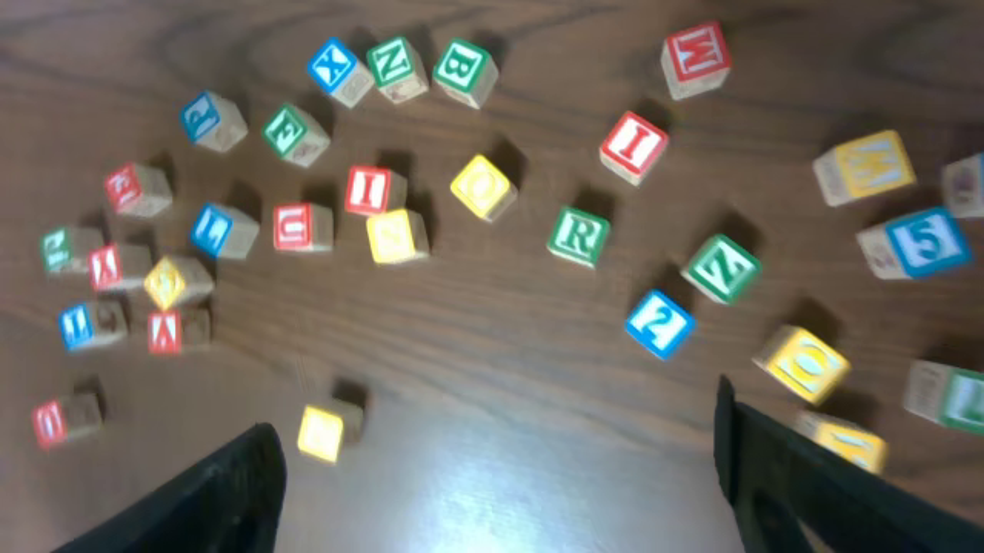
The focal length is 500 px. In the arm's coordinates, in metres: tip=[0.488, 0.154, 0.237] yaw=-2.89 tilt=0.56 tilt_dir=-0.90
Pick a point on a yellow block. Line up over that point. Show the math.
Yellow block: at (872, 160)
Going straight down, the gripper lands at: (579, 356)
Offset right in the image ≈ 0.158 m
Offset up in the image ≈ 0.110 m
Image right, in the arm's axes = (cos(yaw), sin(yaw)) = (cos(-2.89), sin(-2.89)) = (-0.969, -0.249)
Image up, in the arm's axes = (-sin(yaw), cos(yaw)) = (0.249, -0.969)
Move = offset right × image right + offset up × image up = 0.158 × (-0.969, -0.249) + 0.110 × (0.249, -0.969) = (-0.126, -0.146) m
New position = tip + move = (0.488, 0.154) + (-0.126, -0.146) = (0.362, 0.008) m
Distance to move = √((-0.126)² + (-0.146)²) = 0.193 m
Lined up already (within 0.02 m)? 0.193 ≥ 0.02, so no
